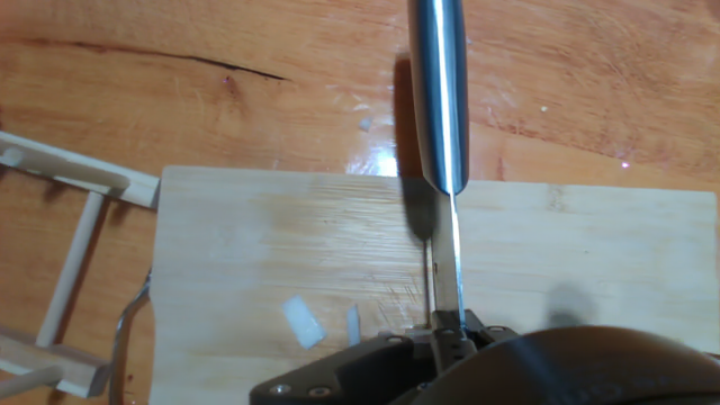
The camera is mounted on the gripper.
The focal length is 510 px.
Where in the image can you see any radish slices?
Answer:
(300, 321)
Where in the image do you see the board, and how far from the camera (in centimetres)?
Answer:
(249, 248), 30.5 cm
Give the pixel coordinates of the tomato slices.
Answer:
I can't find the tomato slices in this picture.
